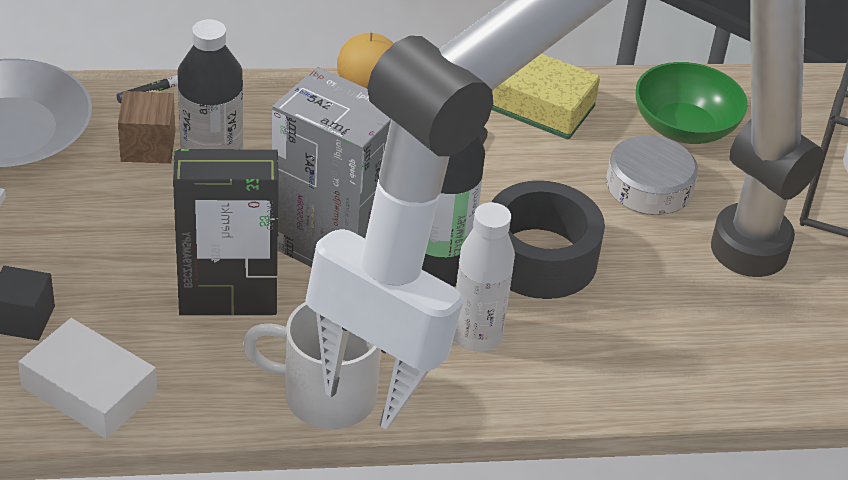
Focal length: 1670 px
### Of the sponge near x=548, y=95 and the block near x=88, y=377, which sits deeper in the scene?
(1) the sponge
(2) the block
1

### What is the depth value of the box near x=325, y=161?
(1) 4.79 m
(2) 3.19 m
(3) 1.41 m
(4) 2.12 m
3

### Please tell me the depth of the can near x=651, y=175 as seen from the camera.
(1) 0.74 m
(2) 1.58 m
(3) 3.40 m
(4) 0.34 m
2

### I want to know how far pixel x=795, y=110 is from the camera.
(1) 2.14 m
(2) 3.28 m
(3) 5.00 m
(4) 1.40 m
4

